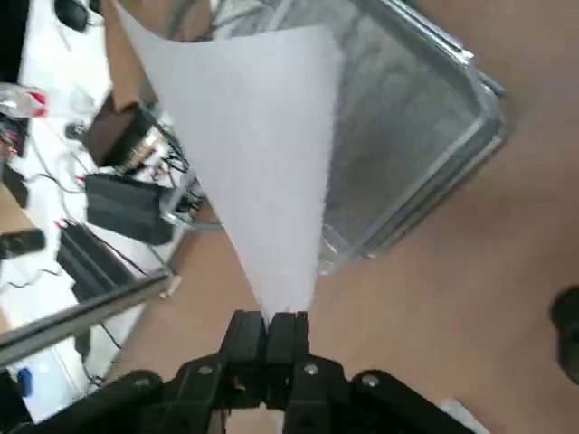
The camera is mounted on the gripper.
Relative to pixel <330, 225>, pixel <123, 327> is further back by 55 centimeters.
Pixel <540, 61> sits 39 centimeters from the camera.
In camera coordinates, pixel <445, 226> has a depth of 48 centimeters.
